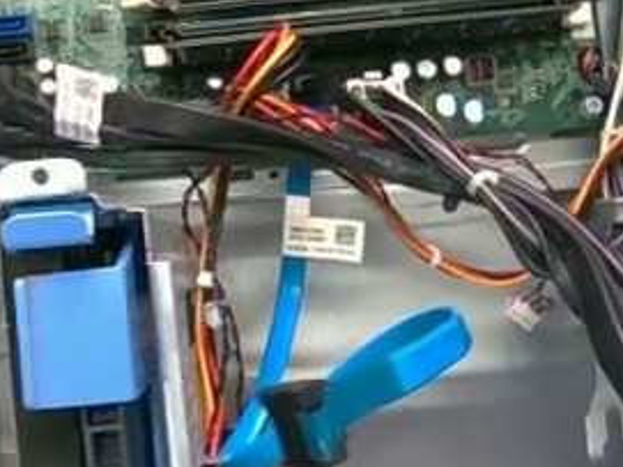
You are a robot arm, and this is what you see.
Question: Depth reading at the surface at (251, 261)? Tell me briefly.
Answer: The camera is 32.9 cm from the surface at (251, 261).

Question: Please verify whether the lens is less than 60 cm from the surface at (483, 417).
Answer: Yes.

Question: Quick check: how far is the surface at (532, 302) from the surface at (483, 417)? Tell me briefly.
Answer: approx 4.6 cm

Question: What's the range from the camera to the surface at (460, 249)? Tell me briefly.
Answer: That's 32.9 cm.

Question: What is the depth value of the surface at (454, 196)? Tell me briefly.
Answer: Its depth is about 26.6 cm.

